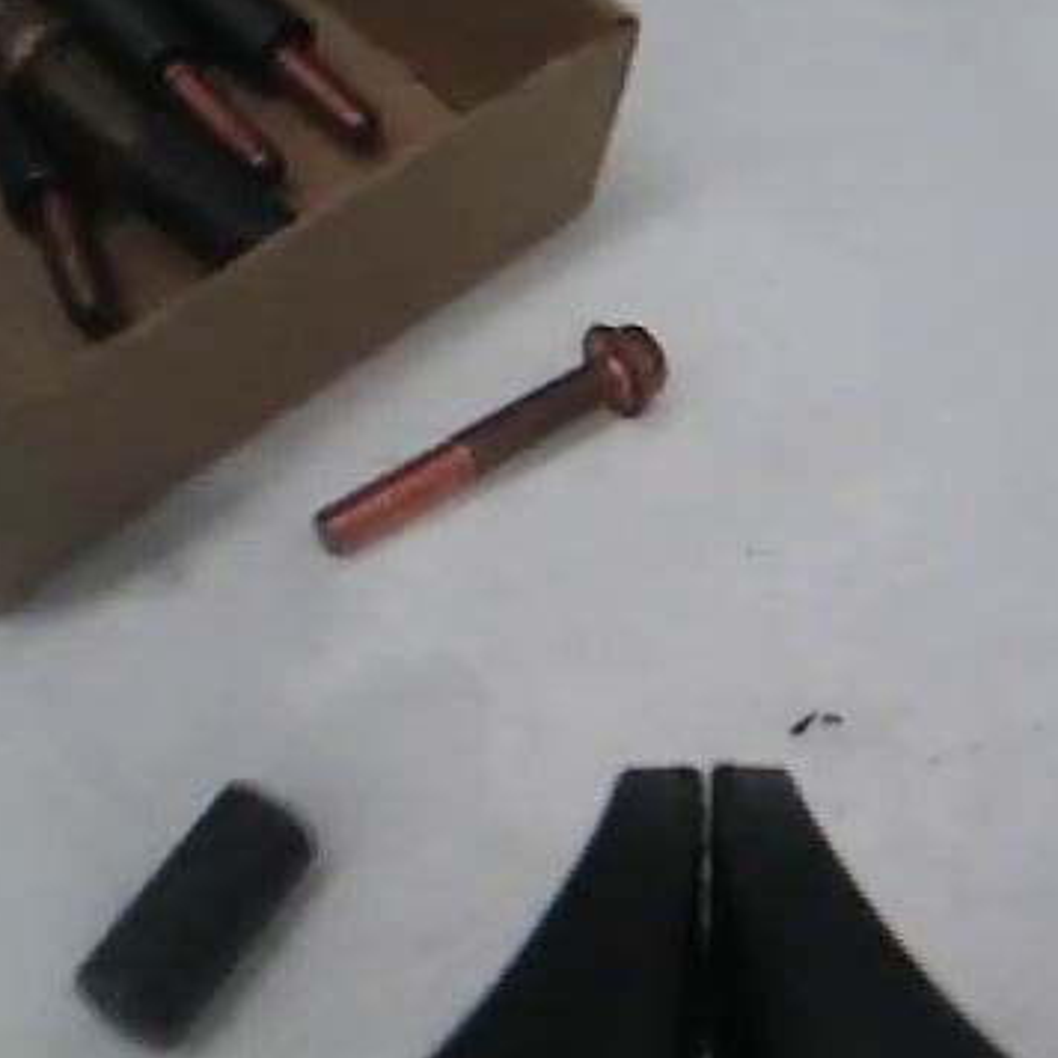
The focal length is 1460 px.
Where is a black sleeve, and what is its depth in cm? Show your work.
Location: (194, 913)
Opposite edges: (149, 877), (251, 958)
Size in the image = √((251 - 149)² + (958 - 877)²) = 130 px
Real size ≈ 2.0 cm
Distance from the camera = focal length × real size / size in the image = 1460 × 2.0 / 130 = 22.5 cm
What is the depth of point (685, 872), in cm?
9.7
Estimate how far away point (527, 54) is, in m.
0.315
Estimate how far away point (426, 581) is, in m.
0.271
